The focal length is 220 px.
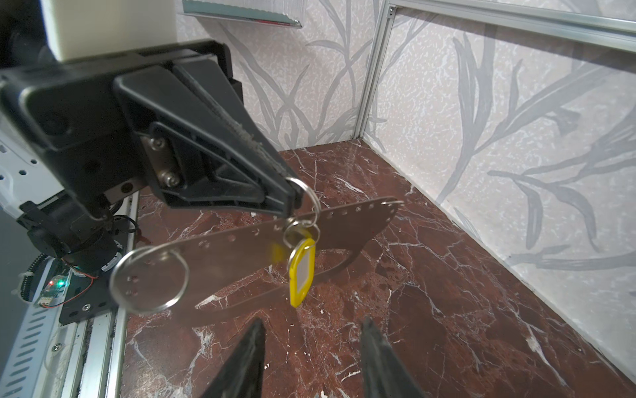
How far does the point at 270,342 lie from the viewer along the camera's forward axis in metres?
0.35

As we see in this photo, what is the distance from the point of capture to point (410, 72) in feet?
2.13

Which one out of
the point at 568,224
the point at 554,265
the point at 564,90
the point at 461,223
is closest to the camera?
the point at 564,90

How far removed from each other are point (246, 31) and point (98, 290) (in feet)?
1.96

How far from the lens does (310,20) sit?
60.2cm

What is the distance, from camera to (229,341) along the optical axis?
0.34 metres

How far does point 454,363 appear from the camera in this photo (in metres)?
0.35

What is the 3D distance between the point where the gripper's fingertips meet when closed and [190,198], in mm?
83

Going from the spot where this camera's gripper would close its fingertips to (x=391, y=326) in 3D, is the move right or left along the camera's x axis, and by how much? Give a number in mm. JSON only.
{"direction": "right", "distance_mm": 141}

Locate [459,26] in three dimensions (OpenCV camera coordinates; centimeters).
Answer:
(34.4, -37.4, 51.4)

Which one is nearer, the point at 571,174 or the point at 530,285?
the point at 571,174

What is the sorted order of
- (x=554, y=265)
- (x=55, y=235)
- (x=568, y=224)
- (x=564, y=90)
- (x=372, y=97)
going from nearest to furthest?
(x=55, y=235) → (x=564, y=90) → (x=568, y=224) → (x=554, y=265) → (x=372, y=97)

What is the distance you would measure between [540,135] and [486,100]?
0.12 meters

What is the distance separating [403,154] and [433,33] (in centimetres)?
30.5

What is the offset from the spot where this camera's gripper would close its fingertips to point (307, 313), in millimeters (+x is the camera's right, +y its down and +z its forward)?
(-3, 130, 289)

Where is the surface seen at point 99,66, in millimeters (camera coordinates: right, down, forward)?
(-84, -50, 89)

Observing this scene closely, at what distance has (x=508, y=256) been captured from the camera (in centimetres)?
51.6

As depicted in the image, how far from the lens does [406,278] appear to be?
44.8 cm

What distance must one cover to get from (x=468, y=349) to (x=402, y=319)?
4.26 inches

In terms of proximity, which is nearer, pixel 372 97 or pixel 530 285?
pixel 530 285

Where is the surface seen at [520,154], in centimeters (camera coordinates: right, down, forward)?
(43.8, -9.0, 46.4)

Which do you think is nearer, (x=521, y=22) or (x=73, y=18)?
(x=73, y=18)

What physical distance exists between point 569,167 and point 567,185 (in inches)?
1.17

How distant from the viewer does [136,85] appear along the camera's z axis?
87 millimetres

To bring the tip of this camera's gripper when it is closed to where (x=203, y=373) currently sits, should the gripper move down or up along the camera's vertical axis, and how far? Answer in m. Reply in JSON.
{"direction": "down", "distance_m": 0.176}

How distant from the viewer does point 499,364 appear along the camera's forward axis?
1.171 feet

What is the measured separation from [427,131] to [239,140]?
0.68 meters
